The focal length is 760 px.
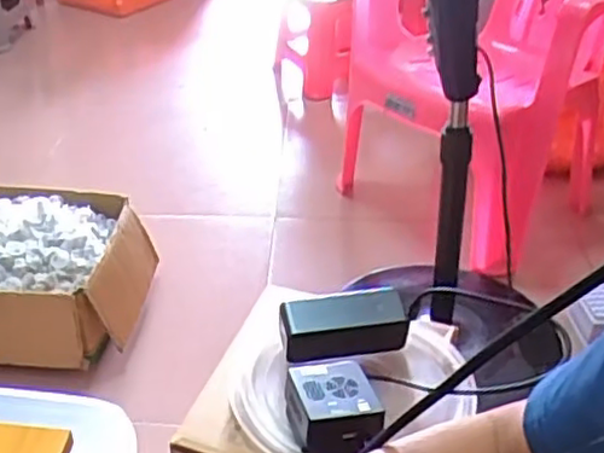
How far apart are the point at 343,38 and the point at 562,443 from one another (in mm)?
1602

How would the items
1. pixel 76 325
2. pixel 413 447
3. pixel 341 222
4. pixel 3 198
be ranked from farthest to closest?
pixel 341 222, pixel 3 198, pixel 76 325, pixel 413 447

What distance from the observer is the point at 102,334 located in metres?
1.171

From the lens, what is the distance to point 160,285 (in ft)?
4.377

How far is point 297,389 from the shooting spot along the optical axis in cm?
71.3

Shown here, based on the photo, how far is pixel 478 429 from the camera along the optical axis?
0.423 m

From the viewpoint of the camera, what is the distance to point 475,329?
48.03 inches

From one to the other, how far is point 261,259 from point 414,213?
297 mm

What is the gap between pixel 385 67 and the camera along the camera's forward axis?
1.488 m

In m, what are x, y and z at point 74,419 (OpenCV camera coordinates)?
(-0.271, 0.231, 0.879)

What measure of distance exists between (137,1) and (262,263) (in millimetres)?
1062

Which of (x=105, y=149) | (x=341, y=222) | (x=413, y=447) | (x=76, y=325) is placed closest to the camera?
(x=413, y=447)

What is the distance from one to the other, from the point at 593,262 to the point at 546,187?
8.04 inches

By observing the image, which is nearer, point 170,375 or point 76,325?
point 76,325

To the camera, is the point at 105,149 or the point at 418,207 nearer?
the point at 418,207

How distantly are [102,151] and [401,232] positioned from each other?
0.818 meters

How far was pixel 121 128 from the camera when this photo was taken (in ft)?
6.550

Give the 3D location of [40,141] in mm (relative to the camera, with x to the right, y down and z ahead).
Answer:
(-623, -203, 1755)

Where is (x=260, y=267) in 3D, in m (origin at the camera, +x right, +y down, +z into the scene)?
(-0.083, 0.080, 1.483)

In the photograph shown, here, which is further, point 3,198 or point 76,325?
point 3,198

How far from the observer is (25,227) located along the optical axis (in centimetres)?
119.3

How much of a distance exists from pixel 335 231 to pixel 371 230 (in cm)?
6.6

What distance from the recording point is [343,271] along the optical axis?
1403 mm
